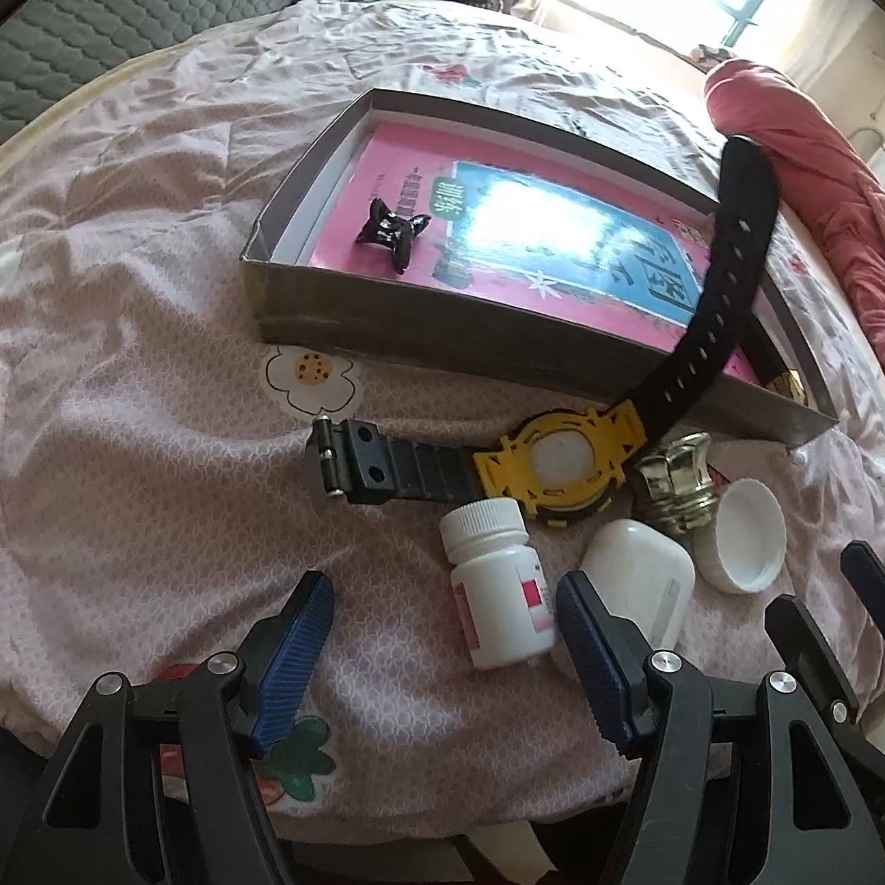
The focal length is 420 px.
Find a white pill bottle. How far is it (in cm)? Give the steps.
Location: (501, 581)
Opposite edges: (453, 594), (542, 570)
Apparent span = sqrt((542 - 453)**2 + (594 - 570)**2) = 92 px
Actual span ~ 2.6 cm
Depth = focal length * actual span / apparent span = 420 * 2.6 / 92 = 11.9 cm
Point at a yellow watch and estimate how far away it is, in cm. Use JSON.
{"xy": [555, 465], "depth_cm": 14.7}
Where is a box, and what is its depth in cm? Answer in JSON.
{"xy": [456, 329], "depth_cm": 13.6}
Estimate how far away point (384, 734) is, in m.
0.105
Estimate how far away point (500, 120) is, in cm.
22.8
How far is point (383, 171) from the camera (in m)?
0.198
